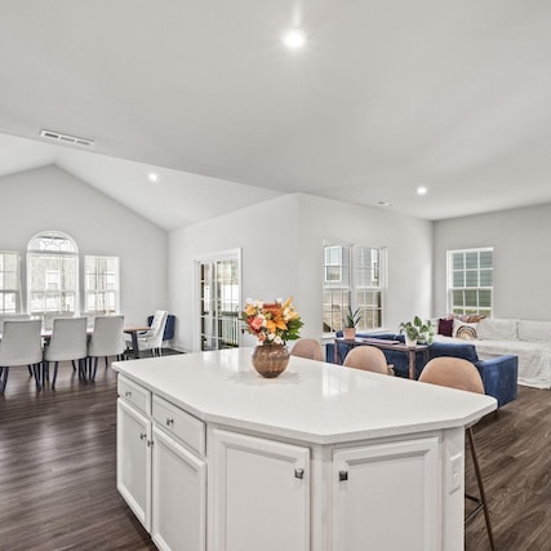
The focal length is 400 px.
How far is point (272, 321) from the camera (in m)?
2.19
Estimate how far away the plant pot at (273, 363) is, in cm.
221.7
